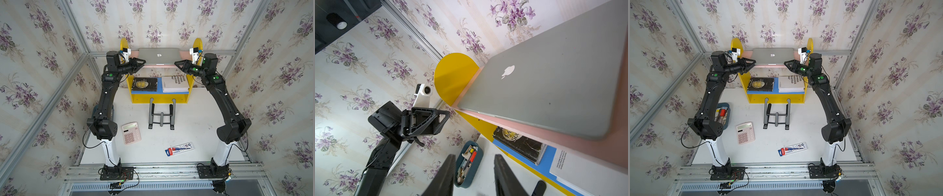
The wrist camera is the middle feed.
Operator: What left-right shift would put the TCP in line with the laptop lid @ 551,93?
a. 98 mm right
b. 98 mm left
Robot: a
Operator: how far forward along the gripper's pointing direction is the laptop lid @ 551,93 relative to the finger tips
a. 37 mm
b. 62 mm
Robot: b
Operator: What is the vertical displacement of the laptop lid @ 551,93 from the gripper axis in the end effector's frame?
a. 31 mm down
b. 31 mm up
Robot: b
